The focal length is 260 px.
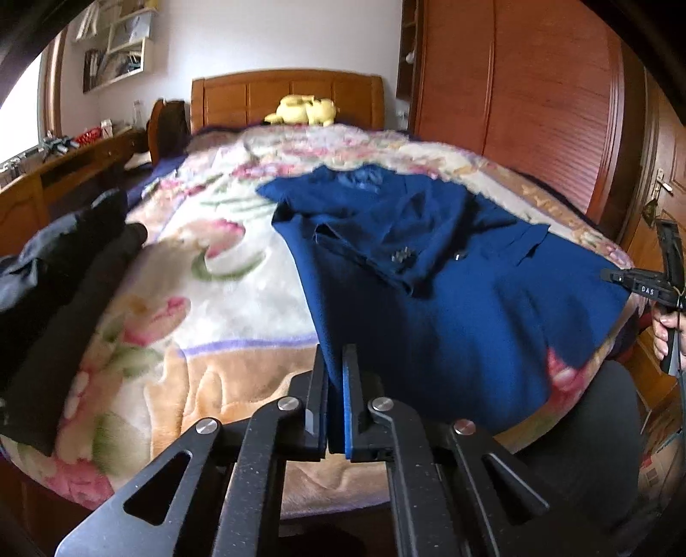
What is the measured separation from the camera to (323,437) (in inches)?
2.60

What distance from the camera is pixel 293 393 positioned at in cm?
8.5

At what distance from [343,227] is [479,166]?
0.767 meters

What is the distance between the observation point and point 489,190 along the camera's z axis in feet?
2.245

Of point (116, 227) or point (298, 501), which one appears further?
point (116, 227)

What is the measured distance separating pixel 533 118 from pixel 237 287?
4.008 ft

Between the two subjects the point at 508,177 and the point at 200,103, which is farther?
the point at 200,103

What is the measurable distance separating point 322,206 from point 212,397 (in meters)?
0.319

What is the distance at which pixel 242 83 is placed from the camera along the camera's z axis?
1309mm

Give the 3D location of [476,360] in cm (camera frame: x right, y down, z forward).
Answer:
(11.3, 5.8, 18.7)

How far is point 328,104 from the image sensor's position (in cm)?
135.9

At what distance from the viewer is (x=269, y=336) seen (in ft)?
0.718

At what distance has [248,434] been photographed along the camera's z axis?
0.061m

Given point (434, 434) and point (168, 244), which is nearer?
point (434, 434)

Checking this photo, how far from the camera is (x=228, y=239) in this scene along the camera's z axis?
1.211ft

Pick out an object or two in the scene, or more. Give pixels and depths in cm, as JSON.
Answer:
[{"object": "jacket", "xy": [450, 300], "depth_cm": 24.4}]

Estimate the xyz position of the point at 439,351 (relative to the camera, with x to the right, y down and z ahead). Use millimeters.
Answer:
(82, 50, 196)

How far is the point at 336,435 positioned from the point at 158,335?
0.692 feet
